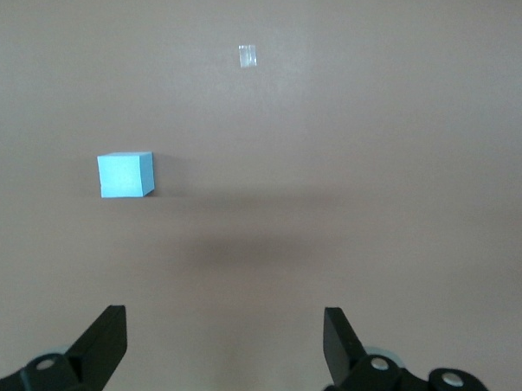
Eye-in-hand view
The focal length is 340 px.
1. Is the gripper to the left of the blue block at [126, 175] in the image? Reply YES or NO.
NO
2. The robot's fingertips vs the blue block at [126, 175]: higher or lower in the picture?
Lower
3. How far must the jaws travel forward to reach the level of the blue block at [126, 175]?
About 32.2 cm
